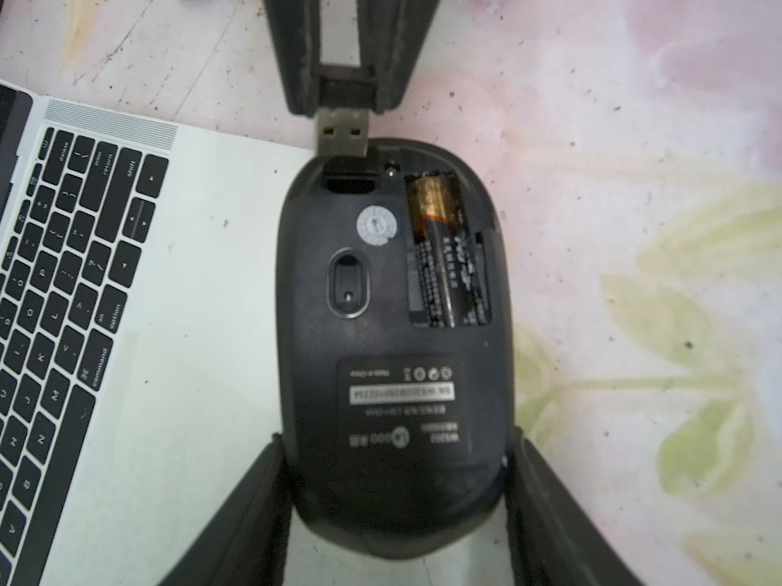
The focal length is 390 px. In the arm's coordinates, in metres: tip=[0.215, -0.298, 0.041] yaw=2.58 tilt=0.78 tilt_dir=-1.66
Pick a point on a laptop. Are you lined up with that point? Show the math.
Laptop: pixel (207, 293)
Where the gripper would land if lowered vertically: (397, 463)
Offset right in the picture ≈ -0.086 m
Offset up in the picture ≈ 0.043 m
Picture right, in the arm's axes = (cos(yaw), sin(yaw)) = (cos(2.58), sin(2.58)) = (-0.846, 0.533)
Picture up, in the arm's axes = (-sin(yaw), cos(yaw)) = (-0.533, -0.846)
Move = offset right × picture right + offset up × picture up = -0.086 × (-0.846, 0.533) + 0.043 × (-0.533, -0.846) = (0.050, -0.082) m
Target = tip + move = (0.215, -0.298) + (0.050, -0.082) = (0.265, -0.380) m
Length of the move = √(0.050² + (-0.082)²) = 0.096 m
Lined up (within 0.02 m)? 0.096 ≥ 0.02, so no
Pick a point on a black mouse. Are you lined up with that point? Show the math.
Black mouse: pixel (389, 385)
Where the gripper would land if lowered vertically: (397, 463)
Offset right in the picture ≈ 0.005 m (measured parallel to the ground, though from here the point appears left of the landing spot)
Offset up in the picture ≈ 0.018 m
Picture right, in the arm's axes = (cos(yaw), sin(yaw)) = (cos(2.58), sin(2.58)) = (-0.846, 0.533)
Picture up, in the arm's axes = (-sin(yaw), cos(yaw)) = (-0.533, -0.846)
Move = offset right × picture right + offset up × picture up = 0.005 × (-0.846, 0.533) + 0.018 × (-0.533, -0.846) = (-0.014, -0.013) m
Target = tip + move = (0.215, -0.298) + (-0.014, -0.013) = (0.201, -0.311) m
Length of the move = √((-0.014)² + (-0.013)²) = 0.019 m
Lined up (within 0.02 m)? 0.019 < 0.02, so yes
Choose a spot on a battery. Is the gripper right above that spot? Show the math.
Battery: pixel (441, 251)
Where the gripper would land if lowered vertically: (397, 463)
Offset right in the picture ≈ 0.015 m
Offset up in the picture ≈ 0.047 m
Picture right, in the arm's axes = (cos(yaw), sin(yaw)) = (cos(2.58), sin(2.58)) = (-0.846, 0.533)
Picture up, in the arm's axes = (-sin(yaw), cos(yaw)) = (-0.533, -0.846)
Move = offset right × picture right + offset up × picture up = 0.015 × (-0.846, 0.533) + 0.047 × (-0.533, -0.846) = (-0.038, -0.032) m
Target = tip + move = (0.215, -0.298) + (-0.038, -0.032) = (0.177, -0.330) m
Length of the move = √((-0.038)² + (-0.032)²) = 0.050 m
Lined up (within 0.02 m)? 0.050 ≥ 0.02, so no
